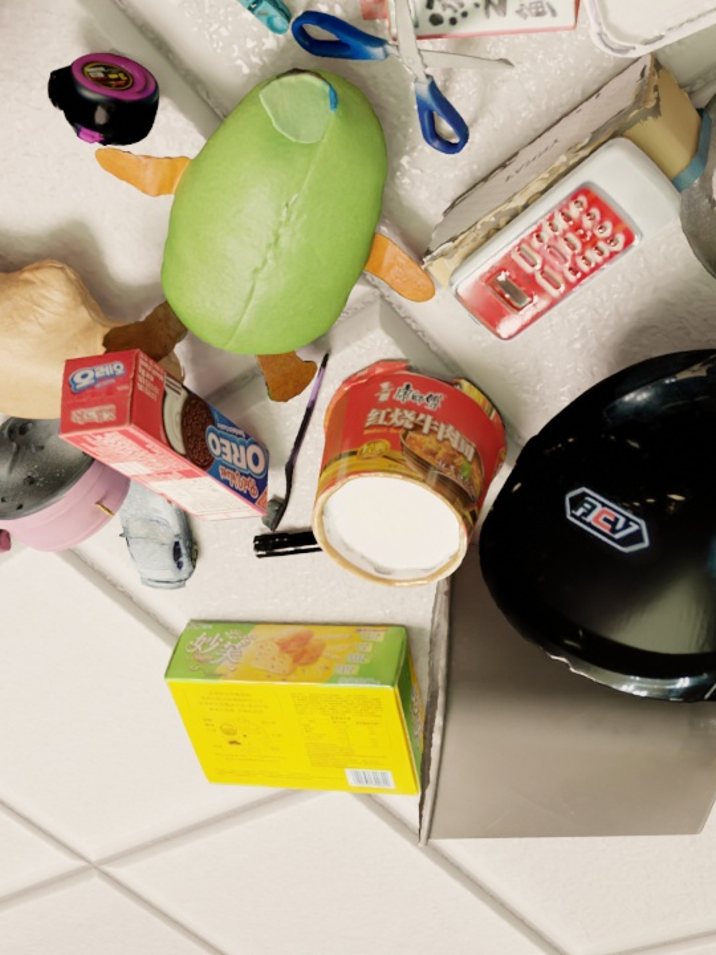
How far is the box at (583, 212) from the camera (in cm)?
70.3
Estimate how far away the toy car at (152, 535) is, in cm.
99.4
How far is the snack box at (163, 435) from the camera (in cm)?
85.0
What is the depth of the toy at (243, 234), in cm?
76.0
